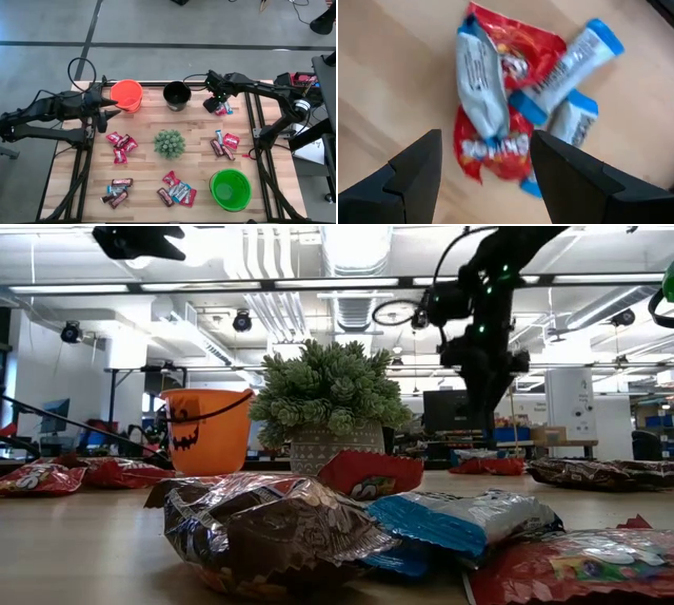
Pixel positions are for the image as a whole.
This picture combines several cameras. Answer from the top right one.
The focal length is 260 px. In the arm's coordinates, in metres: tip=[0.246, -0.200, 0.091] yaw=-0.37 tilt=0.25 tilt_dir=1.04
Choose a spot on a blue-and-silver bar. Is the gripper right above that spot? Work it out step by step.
Blue-and-silver bar: pixel (481, 79)
Going straight down, the gripper lands at: (480, 115)
Gap right in the image ≈ 0.000 m
Gap up in the image ≈ 0.025 m
Image right, in the arm's axes = (cos(yaw), sin(yaw)) = (cos(-0.37), sin(-0.37)) = (0.932, -0.362)
Image up, in the arm's axes = (-sin(yaw), cos(yaw)) = (0.362, 0.932)
Move = gap right × image right + gap up × image up = 0.000 × (0.932, -0.362) + 0.025 × (0.362, 0.932) = (0.009, 0.023) m
Goal = tip + move = (0.246, -0.200) + (0.009, 0.023) = (0.255, -0.177) m
Distance to move = √(0.009² + 0.023²) = 0.025 m
Lined up (within 0.02 m)? 0.025 ≥ 0.02, so no
